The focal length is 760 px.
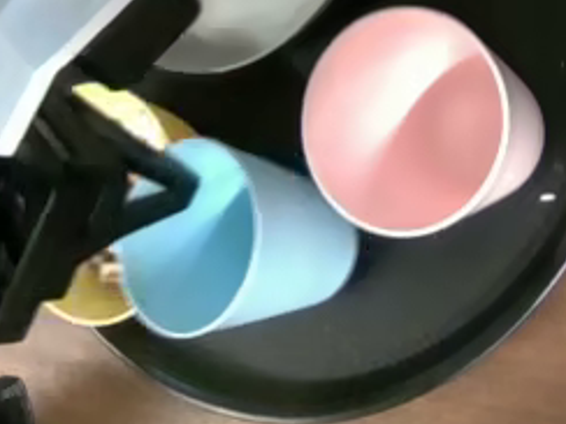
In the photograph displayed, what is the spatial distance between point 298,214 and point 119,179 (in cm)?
9.2

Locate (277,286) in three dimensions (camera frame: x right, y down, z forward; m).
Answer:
(-0.001, 0.029, 0.307)

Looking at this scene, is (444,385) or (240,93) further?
(240,93)

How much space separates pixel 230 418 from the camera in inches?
15.99

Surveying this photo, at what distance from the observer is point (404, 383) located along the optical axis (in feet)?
1.109

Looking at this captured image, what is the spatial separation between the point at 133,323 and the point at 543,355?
225 millimetres

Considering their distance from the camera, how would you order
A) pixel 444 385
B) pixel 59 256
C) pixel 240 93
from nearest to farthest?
pixel 59 256, pixel 444 385, pixel 240 93

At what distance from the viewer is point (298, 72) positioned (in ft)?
1.218

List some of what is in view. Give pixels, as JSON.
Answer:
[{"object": "blue cup", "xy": [244, 242]}]

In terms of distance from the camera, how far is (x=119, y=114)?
39.7 cm

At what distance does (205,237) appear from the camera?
0.332 meters

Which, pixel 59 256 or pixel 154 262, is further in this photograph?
pixel 154 262

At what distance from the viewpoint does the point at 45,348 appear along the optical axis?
1.583ft

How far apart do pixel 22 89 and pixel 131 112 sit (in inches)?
6.73

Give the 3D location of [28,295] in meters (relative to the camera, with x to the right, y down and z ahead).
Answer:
(-0.077, 0.025, 0.242)

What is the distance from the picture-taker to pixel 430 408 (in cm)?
34.3

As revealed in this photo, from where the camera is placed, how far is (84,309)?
40.2 centimetres
